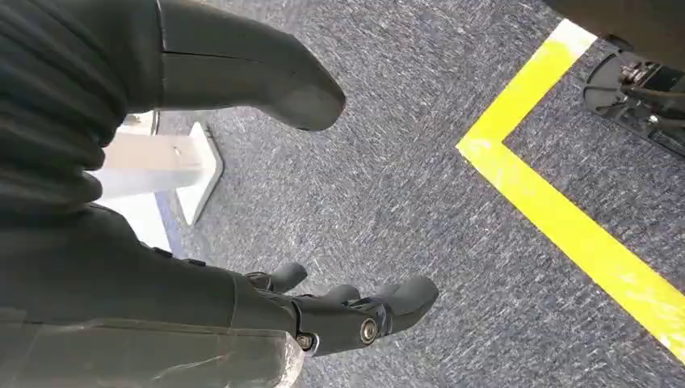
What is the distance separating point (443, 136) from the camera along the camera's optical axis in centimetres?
65.4

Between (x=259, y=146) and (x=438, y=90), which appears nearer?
(x=438, y=90)

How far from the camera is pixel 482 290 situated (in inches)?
23.31

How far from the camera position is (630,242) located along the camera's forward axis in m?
0.46

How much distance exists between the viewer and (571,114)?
1.685 feet

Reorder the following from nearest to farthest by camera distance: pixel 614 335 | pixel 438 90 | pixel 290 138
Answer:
pixel 614 335 → pixel 438 90 → pixel 290 138

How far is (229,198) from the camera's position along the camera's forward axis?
1.16m

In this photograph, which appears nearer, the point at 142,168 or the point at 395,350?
the point at 395,350

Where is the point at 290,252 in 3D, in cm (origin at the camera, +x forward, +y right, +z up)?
(93.8, -14.1, -15.0)

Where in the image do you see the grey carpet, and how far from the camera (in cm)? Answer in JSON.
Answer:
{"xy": [421, 162], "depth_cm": 68.3}

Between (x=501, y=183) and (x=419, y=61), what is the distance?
294 millimetres

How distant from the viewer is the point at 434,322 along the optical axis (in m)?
0.65

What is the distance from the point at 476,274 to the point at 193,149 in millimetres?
1110

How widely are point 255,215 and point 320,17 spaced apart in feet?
1.90

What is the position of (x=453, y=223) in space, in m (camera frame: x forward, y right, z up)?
(0.634, 0.200, -0.049)

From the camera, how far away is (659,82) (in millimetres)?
371

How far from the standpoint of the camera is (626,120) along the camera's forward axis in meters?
0.45

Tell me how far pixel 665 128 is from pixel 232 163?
1.06 metres
